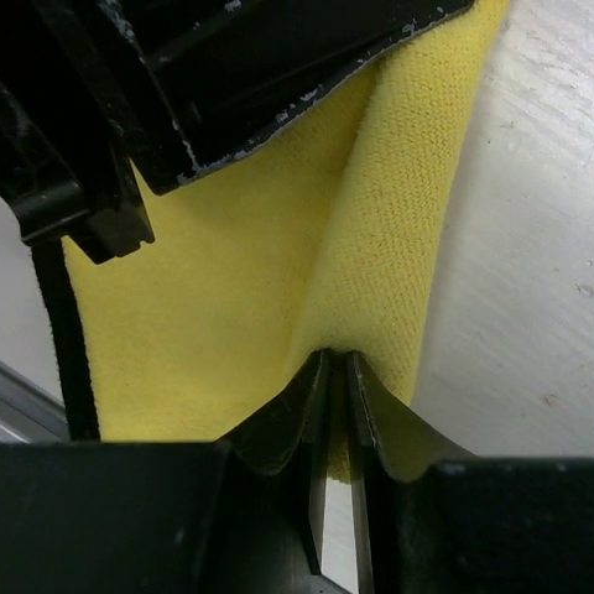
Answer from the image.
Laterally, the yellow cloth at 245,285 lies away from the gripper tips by 2.9 centimeters to the left.
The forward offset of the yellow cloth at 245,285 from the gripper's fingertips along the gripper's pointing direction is 2.1 centimeters.
